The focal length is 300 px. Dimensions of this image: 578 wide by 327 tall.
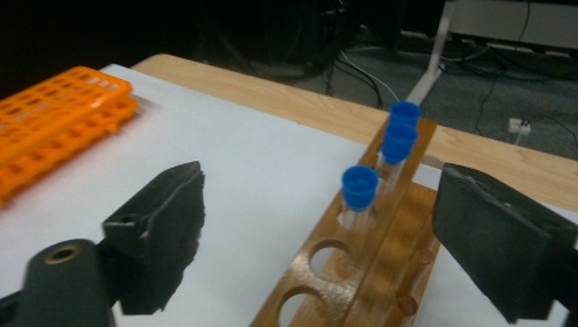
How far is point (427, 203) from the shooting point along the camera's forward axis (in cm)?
25.0

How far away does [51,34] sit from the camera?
2.950 feet

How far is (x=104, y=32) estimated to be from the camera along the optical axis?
106.8 centimetres

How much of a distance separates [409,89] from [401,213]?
144.0cm

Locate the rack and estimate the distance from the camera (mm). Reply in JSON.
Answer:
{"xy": [368, 247], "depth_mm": 154}

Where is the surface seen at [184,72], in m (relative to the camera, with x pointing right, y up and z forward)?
(-0.187, 0.163, 0.534)

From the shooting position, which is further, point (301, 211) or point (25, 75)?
point (25, 75)

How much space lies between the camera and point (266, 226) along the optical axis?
0.875ft

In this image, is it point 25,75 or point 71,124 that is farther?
point 25,75

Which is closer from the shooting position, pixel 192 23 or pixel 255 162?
pixel 255 162

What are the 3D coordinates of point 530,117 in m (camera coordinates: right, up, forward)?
(1.060, 0.197, 1.284)

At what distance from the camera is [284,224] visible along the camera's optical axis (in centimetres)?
26.7

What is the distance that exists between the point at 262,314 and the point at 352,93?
1513 millimetres

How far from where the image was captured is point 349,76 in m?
1.647

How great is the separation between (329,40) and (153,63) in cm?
132.9

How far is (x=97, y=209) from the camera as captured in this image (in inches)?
11.73

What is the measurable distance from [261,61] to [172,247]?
5.179 feet

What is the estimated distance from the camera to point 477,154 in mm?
334
